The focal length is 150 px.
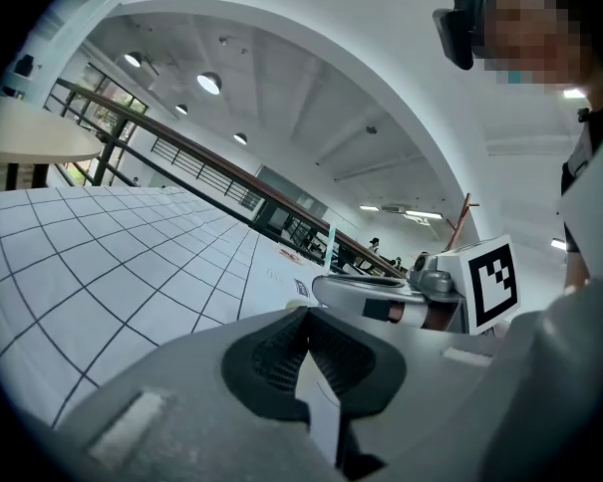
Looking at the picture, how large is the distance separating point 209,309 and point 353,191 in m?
6.19

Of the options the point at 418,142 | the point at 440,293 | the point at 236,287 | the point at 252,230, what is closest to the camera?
the point at 440,293

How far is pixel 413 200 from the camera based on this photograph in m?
3.97

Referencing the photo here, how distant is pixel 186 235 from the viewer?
0.31m

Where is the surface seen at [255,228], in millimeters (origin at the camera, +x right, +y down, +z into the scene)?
(-262, -71, 838)

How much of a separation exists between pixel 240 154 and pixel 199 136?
6.538 feet

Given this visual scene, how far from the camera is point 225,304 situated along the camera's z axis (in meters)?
0.21

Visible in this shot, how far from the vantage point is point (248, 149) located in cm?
525.3

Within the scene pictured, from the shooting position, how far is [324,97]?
102.66 inches

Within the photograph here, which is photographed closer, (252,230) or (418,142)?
(252,230)

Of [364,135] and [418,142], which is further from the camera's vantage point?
[364,135]

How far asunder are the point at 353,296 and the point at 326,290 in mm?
27

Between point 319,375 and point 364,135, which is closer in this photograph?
point 319,375

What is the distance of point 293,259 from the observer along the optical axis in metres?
0.67

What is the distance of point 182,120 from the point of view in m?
4.30

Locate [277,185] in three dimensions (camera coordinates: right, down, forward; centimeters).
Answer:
(-96.5, -221.7, 576.9)

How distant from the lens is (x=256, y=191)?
30.80 inches

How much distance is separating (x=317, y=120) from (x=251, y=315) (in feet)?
16.01

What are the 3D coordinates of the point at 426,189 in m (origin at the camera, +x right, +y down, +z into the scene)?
(3.295, -1.342, 3.163)

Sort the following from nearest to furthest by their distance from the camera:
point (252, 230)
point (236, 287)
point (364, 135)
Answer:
point (236, 287) → point (252, 230) → point (364, 135)

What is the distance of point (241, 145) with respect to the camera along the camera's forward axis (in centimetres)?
516.2

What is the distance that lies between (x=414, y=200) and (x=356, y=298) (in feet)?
17.37

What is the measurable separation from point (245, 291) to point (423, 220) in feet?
16.18
